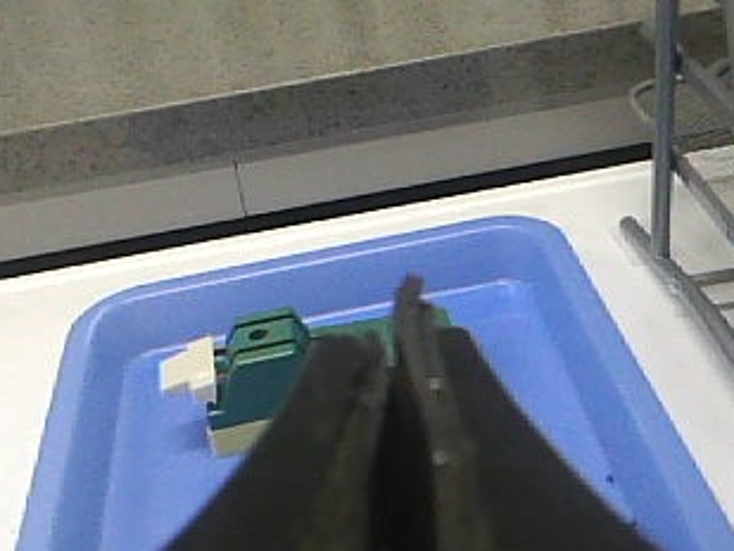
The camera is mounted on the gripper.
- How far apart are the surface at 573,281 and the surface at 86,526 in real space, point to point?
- roughly 248 mm
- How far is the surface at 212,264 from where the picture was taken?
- roughly 704 mm
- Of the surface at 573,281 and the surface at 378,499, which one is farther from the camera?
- the surface at 573,281
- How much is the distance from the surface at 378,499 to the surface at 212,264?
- roughly 606 mm
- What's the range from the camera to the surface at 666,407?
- roughly 529 mm
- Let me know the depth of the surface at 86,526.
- roughly 509 mm
